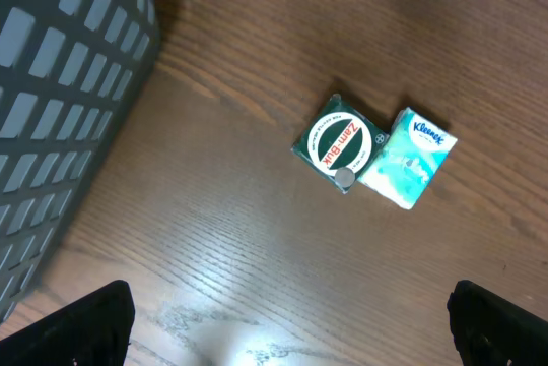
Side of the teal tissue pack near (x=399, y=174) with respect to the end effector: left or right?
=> right
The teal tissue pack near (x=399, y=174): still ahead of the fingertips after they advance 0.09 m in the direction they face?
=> yep
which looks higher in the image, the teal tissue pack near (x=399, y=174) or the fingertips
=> the teal tissue pack near (x=399, y=174)
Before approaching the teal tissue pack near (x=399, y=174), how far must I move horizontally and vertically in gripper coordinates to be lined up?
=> right: 0.095 m, then down: 0.044 m
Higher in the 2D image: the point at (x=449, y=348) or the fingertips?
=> the fingertips
